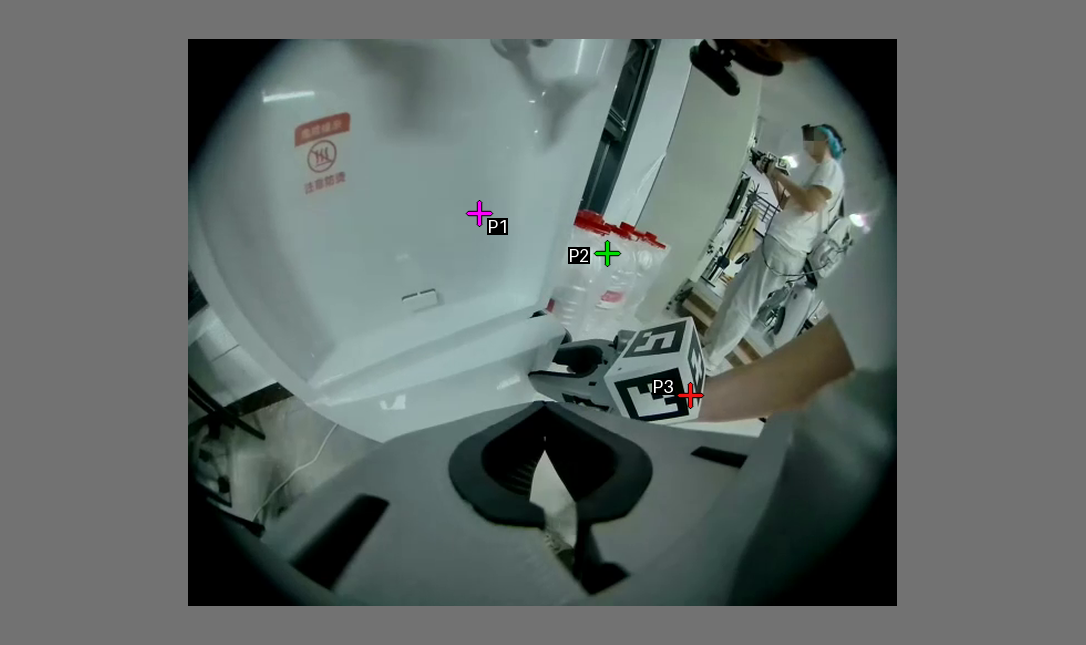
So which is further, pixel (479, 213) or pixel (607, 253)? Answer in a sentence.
Out of pixel (479, 213) and pixel (607, 253), the one further from the camera is pixel (607, 253).
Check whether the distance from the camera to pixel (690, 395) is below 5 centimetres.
No
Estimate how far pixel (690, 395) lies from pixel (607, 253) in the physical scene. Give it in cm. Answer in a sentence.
Taking depth into account, pixel (607, 253) and pixel (690, 395) are 46.8 centimetres apart.
